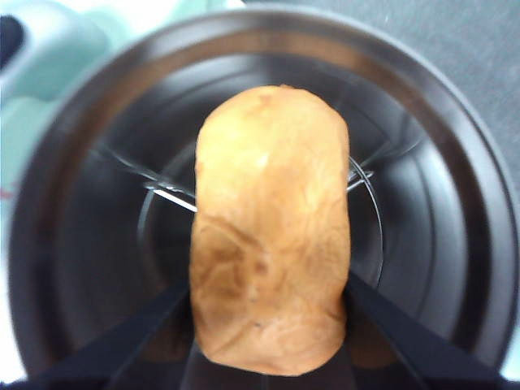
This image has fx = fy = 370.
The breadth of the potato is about 1.8 inches.
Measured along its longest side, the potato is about 3.1 inches.
